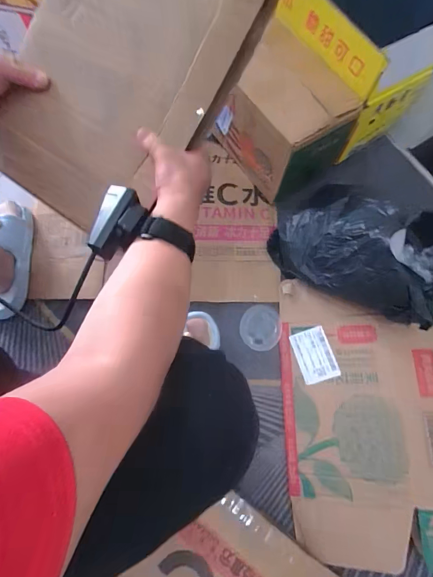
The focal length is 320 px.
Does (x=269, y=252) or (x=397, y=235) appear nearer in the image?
(x=397, y=235)

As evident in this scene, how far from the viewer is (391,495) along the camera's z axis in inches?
21.17

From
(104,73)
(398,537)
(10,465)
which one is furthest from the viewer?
(398,537)

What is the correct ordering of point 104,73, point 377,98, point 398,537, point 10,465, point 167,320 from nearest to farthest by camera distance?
point 10,465
point 167,320
point 104,73
point 398,537
point 377,98

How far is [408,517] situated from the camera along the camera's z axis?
521 mm

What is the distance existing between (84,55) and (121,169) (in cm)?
13.2

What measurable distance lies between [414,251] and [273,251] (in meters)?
0.263

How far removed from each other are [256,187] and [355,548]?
0.719 m

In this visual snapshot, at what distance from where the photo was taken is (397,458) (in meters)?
0.550

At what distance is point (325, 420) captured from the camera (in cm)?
59.6

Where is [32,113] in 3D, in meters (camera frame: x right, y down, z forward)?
(-0.232, -0.222, 0.397)

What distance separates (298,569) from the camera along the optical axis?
1.716 feet

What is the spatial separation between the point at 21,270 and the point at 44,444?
2.056 feet

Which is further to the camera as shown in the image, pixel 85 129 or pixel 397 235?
pixel 397 235

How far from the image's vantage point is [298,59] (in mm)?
638

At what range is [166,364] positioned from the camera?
251 millimetres

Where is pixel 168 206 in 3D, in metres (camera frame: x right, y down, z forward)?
(-0.050, -0.089, 0.335)

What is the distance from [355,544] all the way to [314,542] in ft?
0.217

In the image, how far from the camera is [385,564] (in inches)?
20.37

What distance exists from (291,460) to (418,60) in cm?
81.0

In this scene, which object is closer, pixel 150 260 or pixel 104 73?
pixel 150 260

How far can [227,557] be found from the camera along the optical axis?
51.6cm

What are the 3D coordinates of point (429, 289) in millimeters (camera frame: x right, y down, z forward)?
(381, 1, 559)
